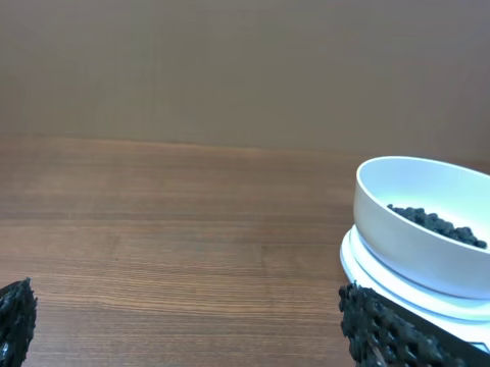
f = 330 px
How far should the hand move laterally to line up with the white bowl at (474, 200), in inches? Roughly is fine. 11 inches to the right.
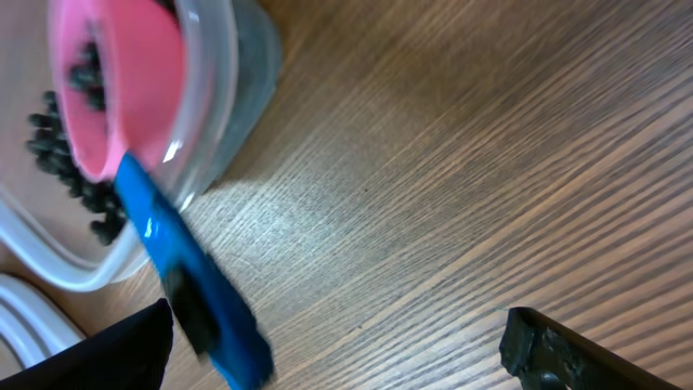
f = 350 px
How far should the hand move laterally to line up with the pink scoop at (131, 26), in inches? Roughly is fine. 3 inches to the left.
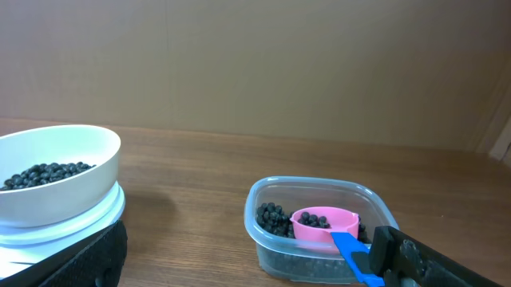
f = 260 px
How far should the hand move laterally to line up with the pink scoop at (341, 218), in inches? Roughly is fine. 4 inches to the right.
